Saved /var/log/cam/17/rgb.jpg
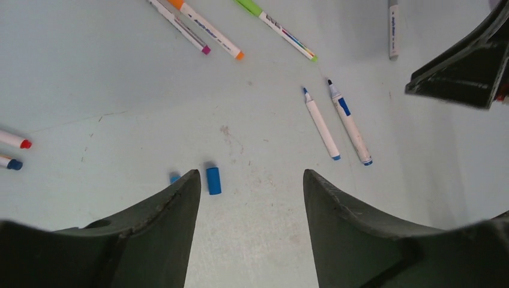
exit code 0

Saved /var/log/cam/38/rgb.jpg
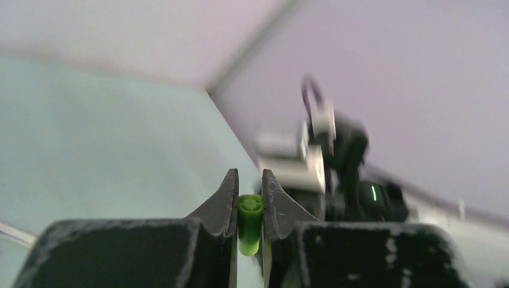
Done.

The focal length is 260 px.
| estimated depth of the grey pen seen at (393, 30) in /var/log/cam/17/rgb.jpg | 42.4 centimeters |
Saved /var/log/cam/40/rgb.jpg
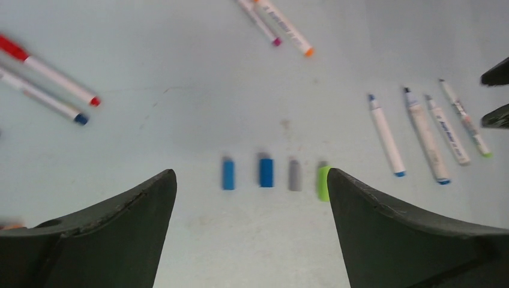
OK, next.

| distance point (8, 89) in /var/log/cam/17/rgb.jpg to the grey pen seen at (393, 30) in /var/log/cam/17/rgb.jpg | 51.9 centimeters |
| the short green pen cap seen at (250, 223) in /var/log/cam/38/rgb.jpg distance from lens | 10.5 centimeters |
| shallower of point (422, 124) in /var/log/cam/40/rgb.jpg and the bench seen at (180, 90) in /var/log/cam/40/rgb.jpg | The bench seen at (180, 90) in /var/log/cam/40/rgb.jpg |
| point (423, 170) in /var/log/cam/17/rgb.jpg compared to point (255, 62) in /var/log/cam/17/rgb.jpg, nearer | Point (255, 62) in /var/log/cam/17/rgb.jpg |
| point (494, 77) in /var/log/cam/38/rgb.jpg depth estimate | 55.4 centimeters |
